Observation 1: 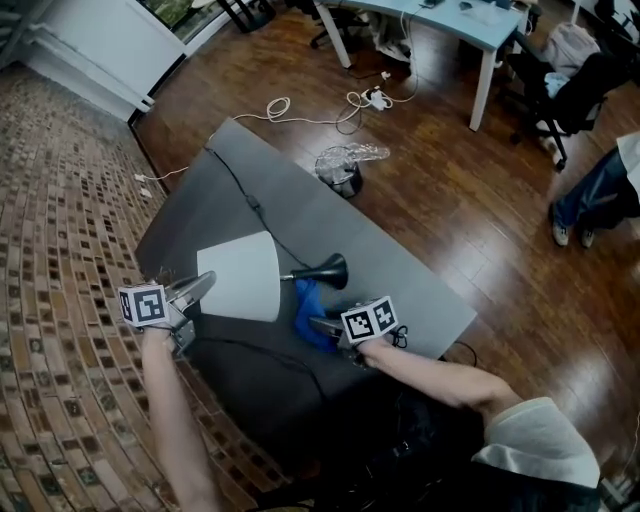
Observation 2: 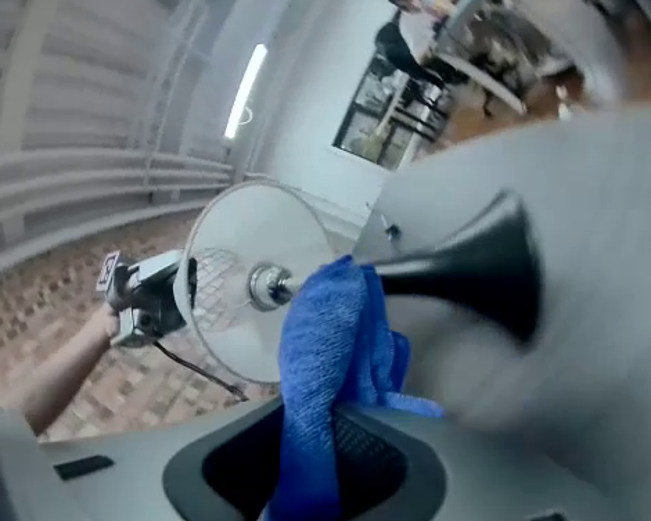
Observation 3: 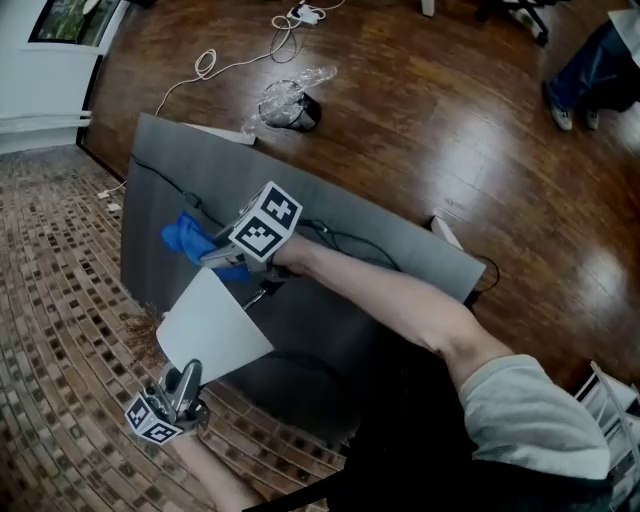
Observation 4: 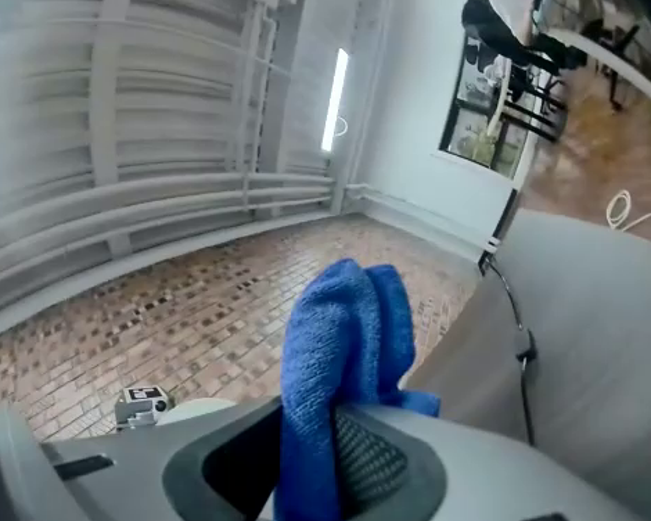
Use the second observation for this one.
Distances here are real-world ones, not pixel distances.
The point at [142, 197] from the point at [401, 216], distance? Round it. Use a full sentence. The direct distance between the point at [142, 197] and the point at [401, 216] works out to 9 feet.
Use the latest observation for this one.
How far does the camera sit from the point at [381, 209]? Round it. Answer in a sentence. The distance between the camera and the point at [381, 209] comes out to 12 feet.
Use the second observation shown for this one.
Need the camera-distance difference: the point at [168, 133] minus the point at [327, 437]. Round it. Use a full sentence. The front-to-back separation from the point at [327, 437] back to the point at [168, 133] is 6 feet.
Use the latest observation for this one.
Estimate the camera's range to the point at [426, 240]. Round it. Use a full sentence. The point at [426, 240] has a depth from the camera of 11 feet.
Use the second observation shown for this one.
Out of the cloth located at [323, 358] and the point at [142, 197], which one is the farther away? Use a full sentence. In terms of distance to the camera, between the cloth located at [323, 358] and the point at [142, 197] the larger belongs to the point at [142, 197].
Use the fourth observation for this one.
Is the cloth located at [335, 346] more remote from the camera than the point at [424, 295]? No
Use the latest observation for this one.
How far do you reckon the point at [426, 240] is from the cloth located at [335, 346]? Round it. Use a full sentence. The actual distance between the point at [426, 240] and the cloth located at [335, 346] is close to 12 feet.
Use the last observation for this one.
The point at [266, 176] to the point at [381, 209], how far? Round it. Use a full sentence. The vector from the point at [266, 176] to the point at [381, 209] has a length of 7 feet.
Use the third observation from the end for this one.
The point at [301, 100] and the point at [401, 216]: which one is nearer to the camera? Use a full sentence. In the comparison between the point at [301, 100] and the point at [401, 216], the closer to the camera is the point at [401, 216].
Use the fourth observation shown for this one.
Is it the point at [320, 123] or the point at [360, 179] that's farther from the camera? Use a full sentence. Of the point at [320, 123] and the point at [360, 179], the more distant from the viewpoint is the point at [360, 179].
